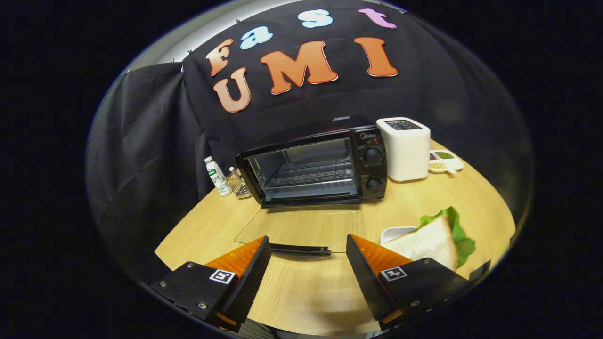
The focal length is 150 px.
**Question:** Which of these is closer to the viewer: the small bottle near (217, 176) or the white toaster near (405, 148)?
**Answer:** white toaster

**Question:** Which sits further from the lens, point (336, 227) or the toaster oven near (320, 165)?
**Answer:** toaster oven near (320, 165)

**Question:** Can you estimate how far point (336, 227) is from the toaster oven near (320, 165) (centimetres)? Just the number.
**Answer:** 25.1

**Question:** Tell me how far into the scene point (267, 232) sits, measured from the camera. Report lengths in centimetres. Just the number.
**Answer:** 32.8

**Question:** Please verify whether the lens is less than 100 centimeters from point (244, 100). (yes/no)
**Answer:** Yes

